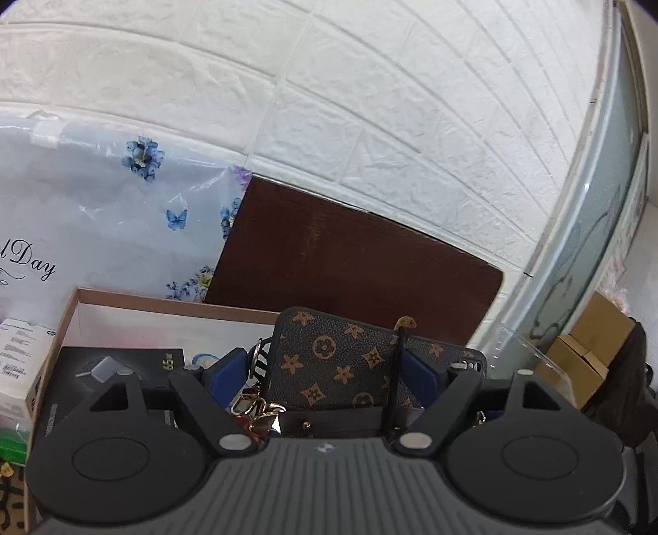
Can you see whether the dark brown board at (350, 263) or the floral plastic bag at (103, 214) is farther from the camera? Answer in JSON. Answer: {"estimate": "dark brown board"}
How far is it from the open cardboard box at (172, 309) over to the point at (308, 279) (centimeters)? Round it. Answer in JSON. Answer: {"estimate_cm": 14}
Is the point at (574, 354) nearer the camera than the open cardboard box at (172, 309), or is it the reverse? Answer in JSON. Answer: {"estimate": "open cardboard box at (172, 309)"}
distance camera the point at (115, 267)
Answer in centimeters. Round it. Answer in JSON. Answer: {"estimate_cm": 22}
